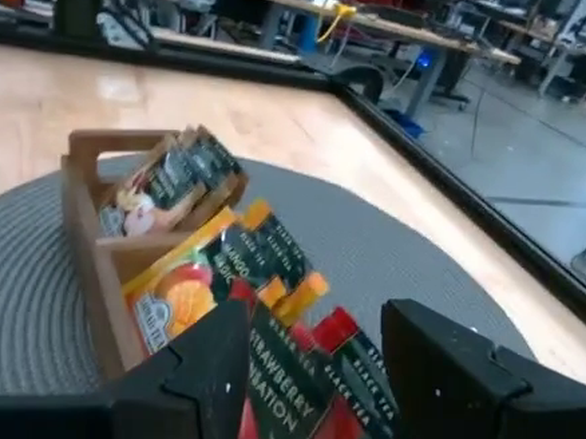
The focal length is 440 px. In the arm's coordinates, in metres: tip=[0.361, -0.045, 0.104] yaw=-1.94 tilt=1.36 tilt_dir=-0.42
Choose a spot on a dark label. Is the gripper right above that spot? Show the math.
Dark label: pixel (290, 398)
Where the gripper would land: (272, 418)
Offset right in the picture ≈ 0.005 m
Offset up in the picture ≈ 0.005 m
Picture right, in the arm's axes = (cos(yaw), sin(yaw)) = (cos(-1.94), sin(-1.94)) = (-0.361, -0.933)
Picture up, in the arm's axes = (-sin(yaw), cos(yaw)) = (0.933, -0.361)
Move = offset right * picture right + offset up * picture up = 0.005 * (-0.361, -0.933) + 0.005 * (0.933, -0.361) = (0.003, -0.006) m
Goal = tip + move = (0.361, -0.045) + (0.003, -0.006) = (0.364, -0.051) m
Distance to move = sqrt(0.003^2 + (-0.006)^2) = 0.007 m
Lined up (within 0.02 m)? 0.007 < 0.02, so yes
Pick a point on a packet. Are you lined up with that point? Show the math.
Packet: pixel (305, 284)
Where the gripper would land: (272, 418)
Offset right in the picture ≈ 0.012 m
Offset up in the picture ≈ 0.063 m
Picture right, in the arm's axes = (cos(yaw), sin(yaw)) = (cos(-1.94), sin(-1.94)) = (-0.361, -0.933)
Picture up, in the arm's axes = (-sin(yaw), cos(yaw)) = (0.933, -0.361)
Move = offset right * picture right + offset up * picture up = 0.012 * (-0.361, -0.933) + 0.063 * (0.933, -0.361) = (0.054, -0.034) m
Goal = tip + move = (0.361, -0.045) + (0.054, -0.034) = (0.415, -0.079) m
Distance to move = sqrt(0.054^2 + (-0.034)^2) = 0.064 m
Lined up (within 0.02 m)? 0.064 >= 0.02, so no
